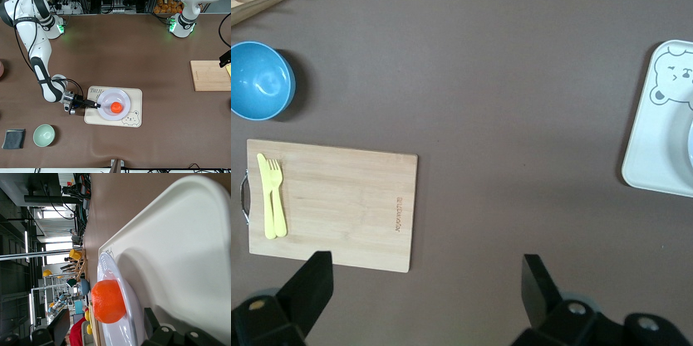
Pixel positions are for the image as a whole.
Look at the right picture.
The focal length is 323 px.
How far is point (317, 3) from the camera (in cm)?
57.4
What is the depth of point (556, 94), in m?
0.58
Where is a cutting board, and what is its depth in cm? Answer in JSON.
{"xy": [346, 206], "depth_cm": 61.9}
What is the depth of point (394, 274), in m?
0.65
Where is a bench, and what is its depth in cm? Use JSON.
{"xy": [512, 129], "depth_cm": 59.3}
